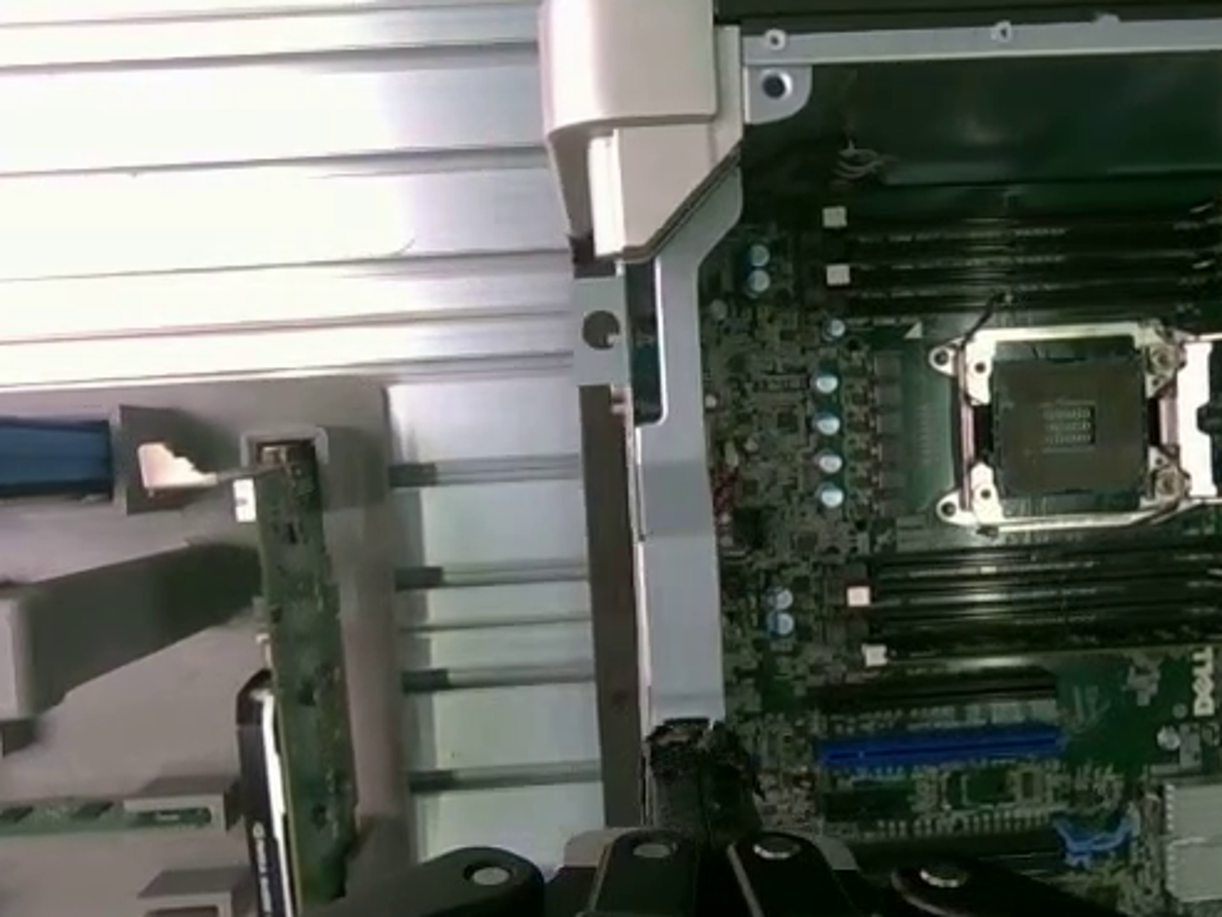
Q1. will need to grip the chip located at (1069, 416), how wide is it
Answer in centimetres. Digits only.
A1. 5.8

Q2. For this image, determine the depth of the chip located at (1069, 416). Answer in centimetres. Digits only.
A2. 36.2

